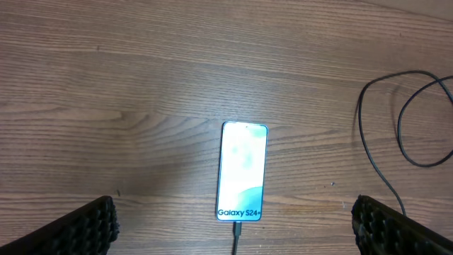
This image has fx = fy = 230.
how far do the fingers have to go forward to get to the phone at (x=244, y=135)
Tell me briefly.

Approx. 26.0 cm.

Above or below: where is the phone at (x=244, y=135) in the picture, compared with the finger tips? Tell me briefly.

The phone at (x=244, y=135) appears above the finger tips in the picture.

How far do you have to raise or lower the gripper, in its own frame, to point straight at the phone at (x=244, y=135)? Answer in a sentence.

Go 10.4 cm down.

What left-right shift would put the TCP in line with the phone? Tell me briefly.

2.8 cm right.

